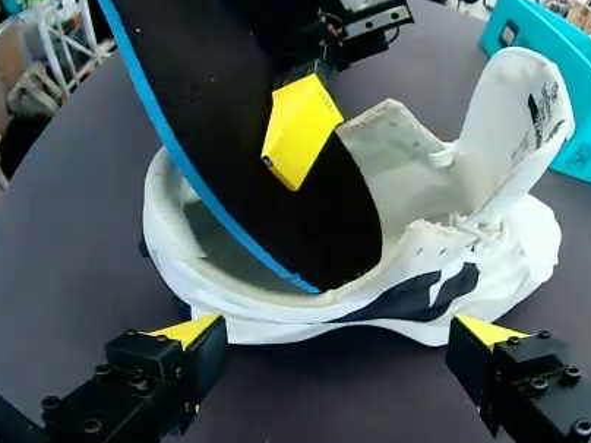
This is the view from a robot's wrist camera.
Q: In this photo, does the insole at x=215, y=97 lie less than 200 mm from the point the shot was taken from?
A: Yep
Q: Say the depth of the spot at pixel x=533, y=351.
A: Roughly 58 mm
Q: Tell me the distance from the viewpoint to the spot at pixel x=407, y=434.
A: Roughly 155 mm
Q: How much further from the camera does the spot at pixel x=484, y=182 appear to be than the spot at pixel x=261, y=170?
A: Roughly 29 mm
Q: Which is at less depth: the spot at pixel x=199, y=22 or the spot at pixel x=441, y=105?
A: The spot at pixel x=199, y=22
Q: Between the spot at pixel x=261, y=170 and the insole at x=215, y=97, what's the distance?
A: Roughly 29 mm
Q: The spot at pixel x=104, y=157 is less than 650 mm from camera, true?
A: Yep
